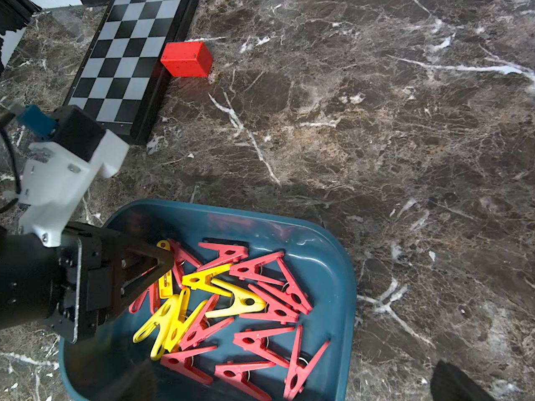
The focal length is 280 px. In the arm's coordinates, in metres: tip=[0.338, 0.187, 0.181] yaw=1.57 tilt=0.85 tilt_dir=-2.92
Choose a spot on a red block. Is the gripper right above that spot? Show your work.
Red block: pixel (186, 58)
Going straight down, the gripper lands at: (338, 348)
Error right in the picture ≈ -0.174 m
Error up in the picture ≈ 0.318 m
Picture right, in the arm's axes = (cos(yaw), sin(yaw)) = (cos(1.57), sin(1.57)) = (0.001, 1.000)
Picture up, in the arm's axes = (-sin(yaw), cos(yaw)) = (-1.000, 0.001)
Move = error right * picture right + error up * picture up = -0.174 * (0.001, 1.000) + 0.318 * (-1.000, 0.001) = (-0.318, -0.174) m
Target = tip + move = (0.338, 0.187) + (-0.318, -0.174) = (0.020, 0.013) m
Distance to move = sqrt((-0.318)^2 + (-0.174)^2) = 0.362 m
Lined up (within 0.02 m)? 0.362 >= 0.02, so no
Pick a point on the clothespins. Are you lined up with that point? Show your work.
Clothespins: pixel (240, 300)
Going straight down, the gripper lands at: (338, 348)
Error right in the picture ≈ -0.090 m
Error up in the picture ≈ 0.038 m
Picture right, in the arm's axes = (cos(yaw), sin(yaw)) = (cos(1.57), sin(1.57)) = (0.001, 1.000)
Picture up, in the arm's axes = (-sin(yaw), cos(yaw)) = (-1.000, 0.001)
Move = error right * picture right + error up * picture up = -0.090 * (0.001, 1.000) + 0.038 * (-1.000, 0.001) = (-0.038, -0.090) m
Target = tip + move = (0.338, 0.187) + (-0.038, -0.090) = (0.300, 0.097) m
Distance to move = sqrt((-0.038)^2 + (-0.090)^2) = 0.098 m
Lined up (within 0.02 m)? 0.098 >= 0.02, so no
